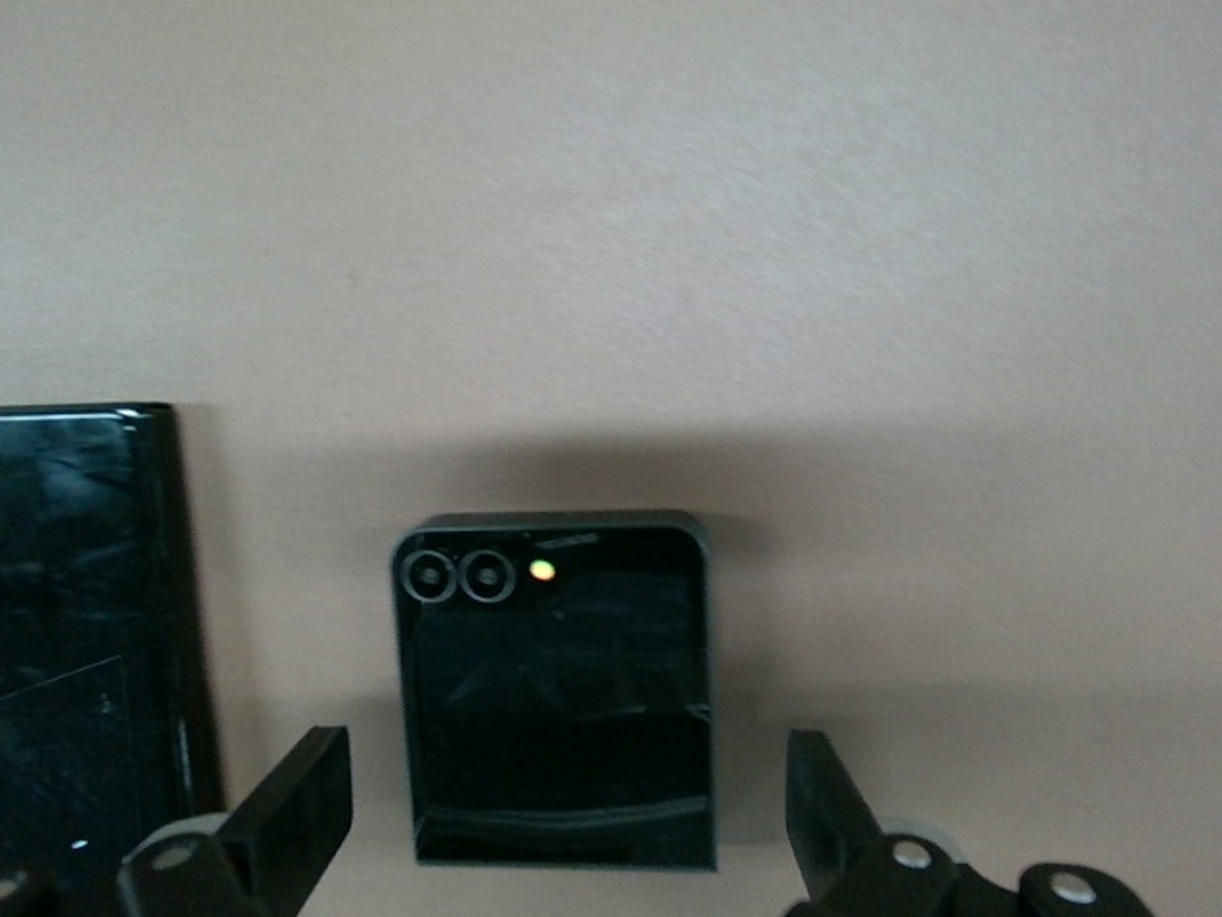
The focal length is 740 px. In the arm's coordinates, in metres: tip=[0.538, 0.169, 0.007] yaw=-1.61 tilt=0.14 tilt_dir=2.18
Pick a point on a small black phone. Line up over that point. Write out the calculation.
Small black phone: pixel (554, 688)
Going straight down, the gripper lands at: (570, 746)
Offset right in the image: about -0.003 m
Offset up in the image: about 0.015 m
Image right, in the arm's axes = (cos(yaw), sin(yaw)) = (cos(-1.61), sin(-1.61)) = (-0.039, -0.999)
Image up, in the arm's axes = (-sin(yaw), cos(yaw)) = (0.999, -0.039)
Move = offset right * image right + offset up * image up = -0.003 * (-0.039, -0.999) + 0.015 * (0.999, -0.039) = (0.015, 0.002) m
New position = tip + move = (0.538, 0.169) + (0.015, 0.002) = (0.553, 0.171) m
Distance to move = sqrt(0.015^2 + 0.002^2) = 0.015 m
Lined up before the move (within 0.02 m)? 0.015 < 0.02, so yes
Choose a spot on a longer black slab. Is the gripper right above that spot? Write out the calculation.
Longer black slab: pixel (86, 631)
Going straight down, the gripper lands at: (570, 746)
Offset right in the image: about -0.120 m
Offset up in the image: about 0.021 m
Image right, in the arm's axes = (cos(yaw), sin(yaw)) = (cos(-1.61), sin(-1.61)) = (-0.039, -0.999)
Image up, in the arm's axes = (-sin(yaw), cos(yaw)) = (0.999, -0.039)
Move = offset right * image right + offset up * image up = -0.120 * (-0.039, -0.999) + 0.021 * (0.999, -0.039) = (0.026, 0.119) m
New position = tip + move = (0.538, 0.169) + (0.026, 0.119) = (0.564, 0.288) m
Distance to move = sqrt(0.026^2 + 0.119^2) = 0.122 m
Lined up (within 0.02 m)? 0.122 >= 0.02, so no
